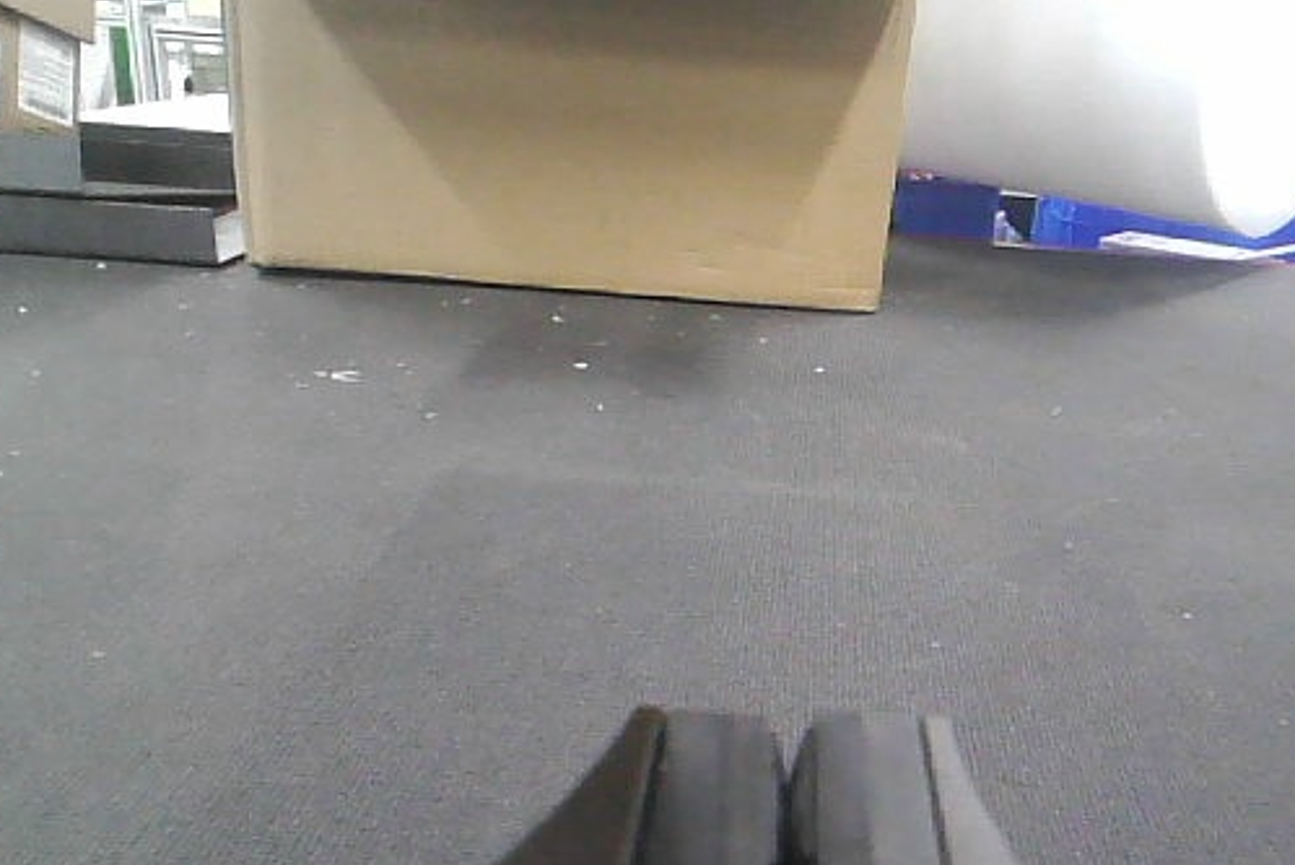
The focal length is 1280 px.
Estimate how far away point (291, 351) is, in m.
0.738
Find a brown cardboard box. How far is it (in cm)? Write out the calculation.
Location: (603, 125)
Endpoints: (240, 133), (899, 133)
Size in pixels = 899 - 240 = 659 px
Real size: about 44.5 cm
Depth = focal length * real size / size in pixels = 1280 * 44.5 / 659 = 86.4 cm
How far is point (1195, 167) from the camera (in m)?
1.029
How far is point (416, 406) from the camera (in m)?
0.670
